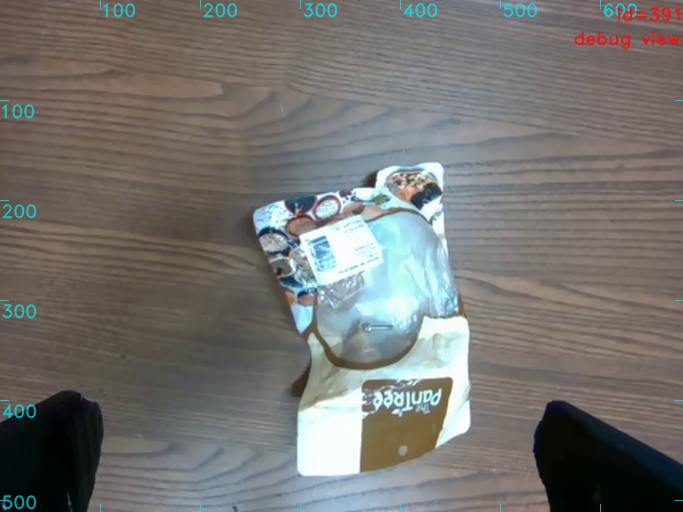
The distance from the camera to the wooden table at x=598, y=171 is 15 in.
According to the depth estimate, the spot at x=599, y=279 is 15 in from the camera.
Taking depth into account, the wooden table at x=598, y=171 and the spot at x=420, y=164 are 6 in apart.
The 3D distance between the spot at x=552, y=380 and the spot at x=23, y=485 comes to 16 in.
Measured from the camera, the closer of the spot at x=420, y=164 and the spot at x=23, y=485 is the spot at x=23, y=485.
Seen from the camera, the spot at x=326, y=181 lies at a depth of 14 in.
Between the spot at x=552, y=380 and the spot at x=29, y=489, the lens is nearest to the spot at x=29, y=489.
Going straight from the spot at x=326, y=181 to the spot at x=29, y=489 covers 12 in.
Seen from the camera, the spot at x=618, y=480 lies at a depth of 3 in.
